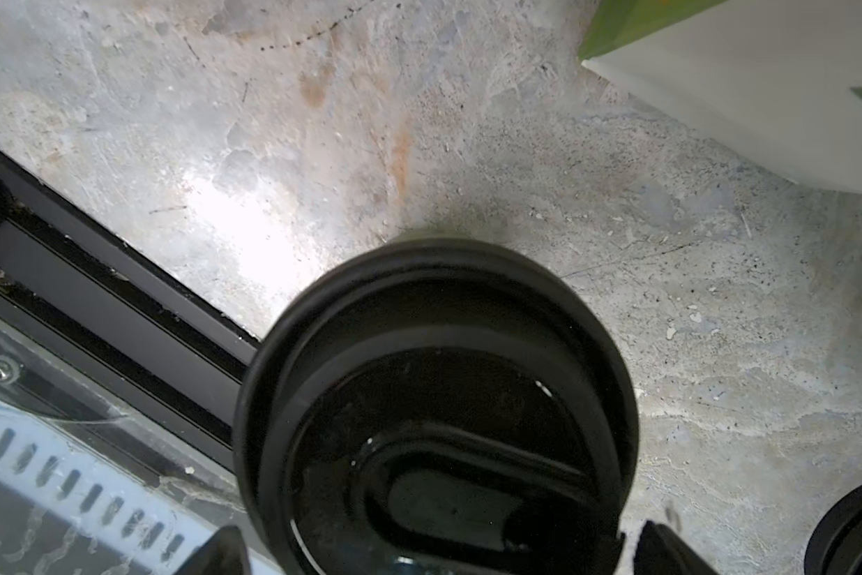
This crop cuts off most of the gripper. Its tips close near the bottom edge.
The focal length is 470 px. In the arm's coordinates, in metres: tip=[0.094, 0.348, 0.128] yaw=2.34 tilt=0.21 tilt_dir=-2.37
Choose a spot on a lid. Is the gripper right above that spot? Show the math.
Lid: at (432, 451)
Spot straight below the gripper: (435, 553)
Gap right in the picture ≈ 0.000 m
Gap up in the picture ≈ 0.021 m
Picture right, in the arm's axes = (cos(yaw), sin(yaw)) = (cos(2.34), sin(2.34)) = (-0.696, 0.718)
Picture up, in the arm's axes = (-sin(yaw), cos(yaw)) = (-0.718, -0.696)
Move = gap right × picture right + gap up × picture up = 0.000 × (-0.696, 0.718) + 0.021 × (-0.718, -0.696) = (-0.015, -0.015) m
Target = tip + move = (0.094, 0.348) + (-0.015, -0.015) = (0.079, 0.333) m
Distance to move = √((-0.015)² + (-0.015)²) = 0.021 m
Lined up (within 0.02 m)? 0.021 ≥ 0.02, so no
